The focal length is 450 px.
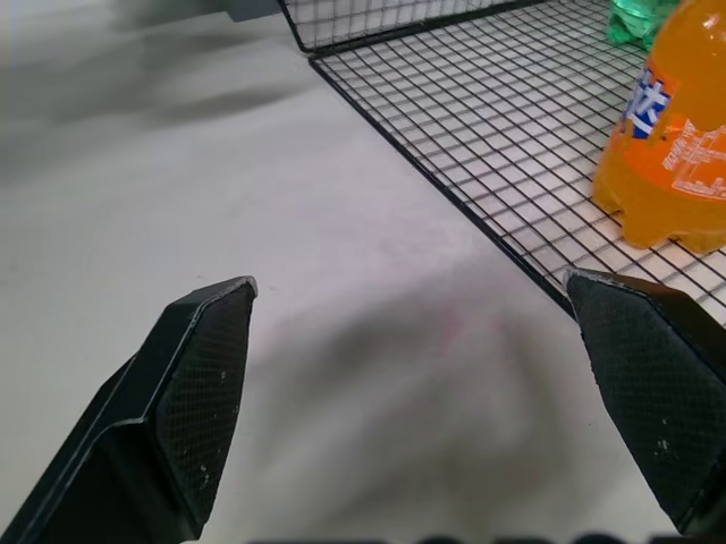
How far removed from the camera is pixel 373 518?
0.400 feet

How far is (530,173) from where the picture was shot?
0.224 m

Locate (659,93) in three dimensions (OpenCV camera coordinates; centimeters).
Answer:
(10.8, -6.3, 15.7)

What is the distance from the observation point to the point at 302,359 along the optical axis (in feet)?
0.497

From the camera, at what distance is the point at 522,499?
0.124 metres

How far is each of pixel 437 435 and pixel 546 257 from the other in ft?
0.306

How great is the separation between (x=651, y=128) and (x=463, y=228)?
0.078 metres

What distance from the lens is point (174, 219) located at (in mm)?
196

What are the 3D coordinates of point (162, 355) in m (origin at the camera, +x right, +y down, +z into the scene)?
(-0.029, 0.012, 0.066)

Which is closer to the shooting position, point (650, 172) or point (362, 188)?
point (650, 172)

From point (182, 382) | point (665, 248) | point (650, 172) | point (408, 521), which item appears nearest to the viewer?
point (182, 382)

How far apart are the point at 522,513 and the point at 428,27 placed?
12.66 inches

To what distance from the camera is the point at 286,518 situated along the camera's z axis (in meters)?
0.121

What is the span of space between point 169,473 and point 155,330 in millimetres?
22

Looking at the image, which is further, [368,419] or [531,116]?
[531,116]

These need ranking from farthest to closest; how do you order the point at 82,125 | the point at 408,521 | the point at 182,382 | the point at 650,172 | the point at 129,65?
the point at 129,65 → the point at 82,125 → the point at 650,172 → the point at 408,521 → the point at 182,382

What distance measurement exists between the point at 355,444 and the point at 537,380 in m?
0.064

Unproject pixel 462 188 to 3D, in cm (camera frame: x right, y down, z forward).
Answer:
(5.0, -4.0, 21.5)

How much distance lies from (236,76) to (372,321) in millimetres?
199

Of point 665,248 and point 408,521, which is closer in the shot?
point 408,521

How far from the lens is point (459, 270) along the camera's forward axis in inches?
7.10

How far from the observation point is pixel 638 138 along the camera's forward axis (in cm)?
16.9

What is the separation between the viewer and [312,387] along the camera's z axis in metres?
0.145
